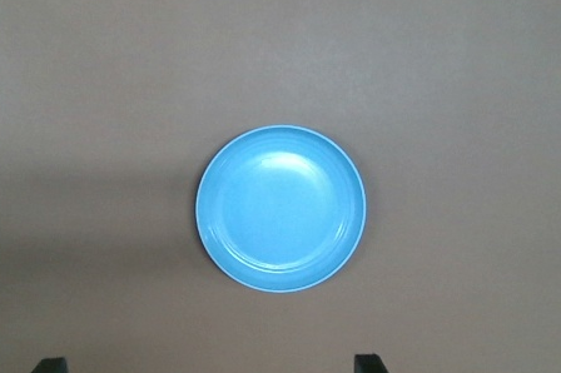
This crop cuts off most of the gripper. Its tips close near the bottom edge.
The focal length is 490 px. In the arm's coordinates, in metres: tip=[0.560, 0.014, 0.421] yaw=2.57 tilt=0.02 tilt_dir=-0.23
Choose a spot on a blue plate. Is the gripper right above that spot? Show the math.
Blue plate: at (282, 208)
Going straight down, the gripper lands at: (240, 193)
Error right in the image ≈ 0.050 m
Error up in the image ≈ -0.019 m
Image right, in the arm's axes = (cos(yaw), sin(yaw)) = (cos(2.57), sin(2.57)) = (-0.841, 0.541)
Image up, in the arm's axes = (-sin(yaw), cos(yaw)) = (-0.541, -0.841)
Move = error right × image right + error up × image up = 0.050 × (-0.841, 0.541) + (-0.019) × (-0.541, -0.841) = (-0.032, 0.043) m
Goal = tip + move = (0.560, 0.014) + (-0.032, 0.043) = (0.528, 0.057) m
Distance to move = √((-0.032)² + 0.043²) = 0.054 m
Lined up (within 0.02 m)? 0.054 ≥ 0.02, so no
